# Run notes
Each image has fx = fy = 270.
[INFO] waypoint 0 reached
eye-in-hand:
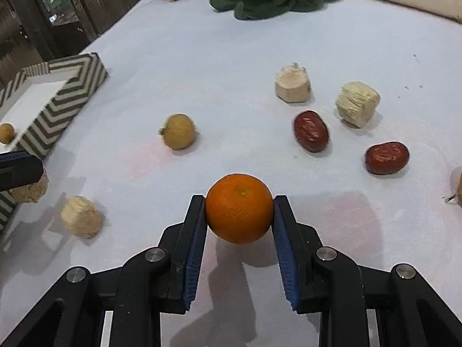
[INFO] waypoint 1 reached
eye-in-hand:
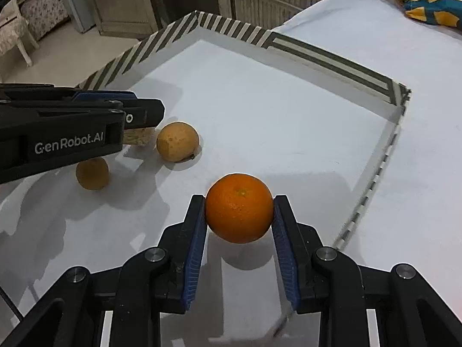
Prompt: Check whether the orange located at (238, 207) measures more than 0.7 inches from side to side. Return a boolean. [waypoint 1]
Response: True

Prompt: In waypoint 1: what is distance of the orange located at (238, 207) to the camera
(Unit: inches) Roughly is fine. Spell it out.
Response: Four inches

